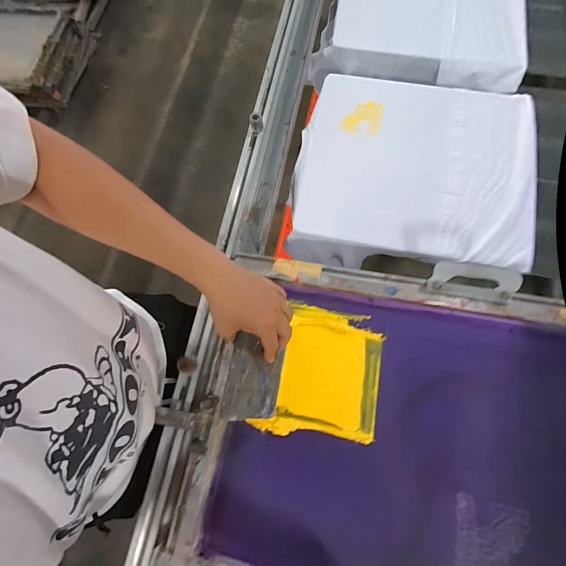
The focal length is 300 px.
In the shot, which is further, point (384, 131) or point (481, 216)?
point (384, 131)

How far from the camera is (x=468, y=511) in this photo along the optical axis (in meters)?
0.42

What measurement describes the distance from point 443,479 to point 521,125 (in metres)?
0.70

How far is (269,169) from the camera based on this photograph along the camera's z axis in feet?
2.08

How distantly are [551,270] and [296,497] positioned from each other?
2.032 ft

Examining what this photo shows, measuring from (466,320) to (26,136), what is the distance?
1.950ft

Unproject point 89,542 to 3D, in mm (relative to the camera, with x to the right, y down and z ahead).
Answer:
(-681, 910, 1070)

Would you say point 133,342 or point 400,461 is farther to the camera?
point 400,461

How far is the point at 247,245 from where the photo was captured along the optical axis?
0.59 m

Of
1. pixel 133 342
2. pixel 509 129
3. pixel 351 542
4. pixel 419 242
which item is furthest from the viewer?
pixel 509 129

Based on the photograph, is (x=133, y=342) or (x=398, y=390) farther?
(x=398, y=390)

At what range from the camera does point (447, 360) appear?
1.561 feet

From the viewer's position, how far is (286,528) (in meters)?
0.46

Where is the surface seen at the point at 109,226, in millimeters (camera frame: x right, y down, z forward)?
(-191, -62, 336)

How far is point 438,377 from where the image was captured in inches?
18.54

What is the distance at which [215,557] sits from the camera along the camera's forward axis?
1.431ft

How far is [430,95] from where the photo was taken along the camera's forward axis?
0.68m

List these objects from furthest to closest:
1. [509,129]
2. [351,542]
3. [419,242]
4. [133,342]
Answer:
1. [509,129]
2. [419,242]
3. [351,542]
4. [133,342]

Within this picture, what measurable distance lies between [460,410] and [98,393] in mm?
477

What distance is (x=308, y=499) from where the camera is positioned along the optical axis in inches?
18.46

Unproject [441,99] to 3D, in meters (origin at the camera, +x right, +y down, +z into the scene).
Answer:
(0.349, -0.405, 0.673)

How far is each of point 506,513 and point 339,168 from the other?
0.62 metres

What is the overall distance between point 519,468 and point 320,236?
46.2cm
